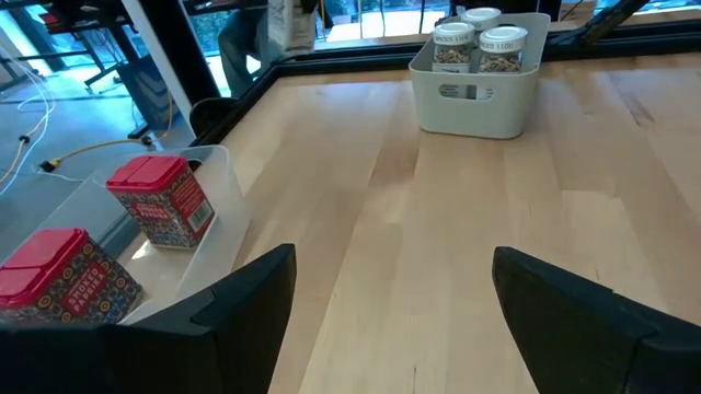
If you covered the left half of this photo with your hand, would most of the cap @ x=502, y=39 still be visible?
Answer: Yes
If this photo were rotated a quarter turn clockwise, which part would the cap @ x=502, y=39 end up in, top or bottom?
Answer: Bottom
